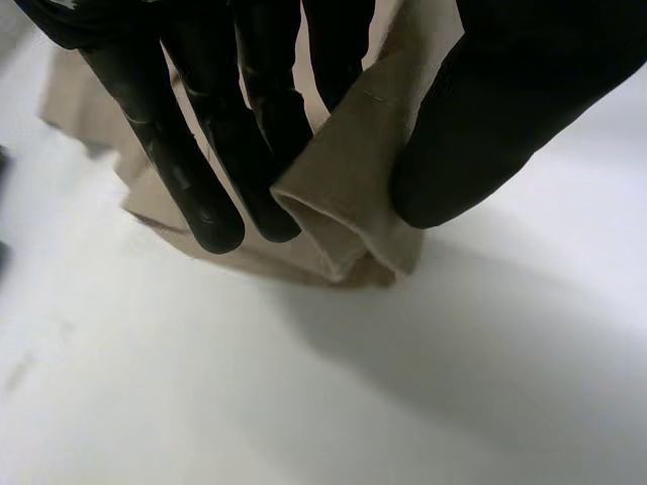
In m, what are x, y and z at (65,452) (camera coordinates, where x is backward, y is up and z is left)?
(-0.224, -0.118, 0.148)

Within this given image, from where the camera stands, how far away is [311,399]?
17.8 cm

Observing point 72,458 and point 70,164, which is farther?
point 70,164

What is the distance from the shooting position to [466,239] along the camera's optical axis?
0.181 metres

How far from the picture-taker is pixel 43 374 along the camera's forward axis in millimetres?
261

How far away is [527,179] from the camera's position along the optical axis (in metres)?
0.182

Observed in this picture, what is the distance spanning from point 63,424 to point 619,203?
31.3cm

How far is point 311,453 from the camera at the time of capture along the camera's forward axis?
169mm

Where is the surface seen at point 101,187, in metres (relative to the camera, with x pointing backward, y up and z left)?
(-0.335, 0.050, 0.190)

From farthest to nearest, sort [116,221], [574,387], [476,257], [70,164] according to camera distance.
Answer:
[70,164] > [116,221] > [476,257] > [574,387]

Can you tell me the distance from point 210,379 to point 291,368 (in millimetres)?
47

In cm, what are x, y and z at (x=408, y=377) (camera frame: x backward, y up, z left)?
(-16.5, -5.5, -3.5)

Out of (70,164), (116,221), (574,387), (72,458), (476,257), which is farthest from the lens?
(70,164)

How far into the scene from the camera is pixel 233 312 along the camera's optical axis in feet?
0.710

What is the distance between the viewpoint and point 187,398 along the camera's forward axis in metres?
0.203

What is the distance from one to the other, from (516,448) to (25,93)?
71.4 cm

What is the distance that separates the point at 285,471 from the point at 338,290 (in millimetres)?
83

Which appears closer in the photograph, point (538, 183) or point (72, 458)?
point (538, 183)

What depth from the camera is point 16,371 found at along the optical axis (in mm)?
275

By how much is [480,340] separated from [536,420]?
0.112 feet

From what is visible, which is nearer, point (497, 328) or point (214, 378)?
point (497, 328)

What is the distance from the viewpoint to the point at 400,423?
0.159 meters

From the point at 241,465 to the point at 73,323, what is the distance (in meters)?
0.172
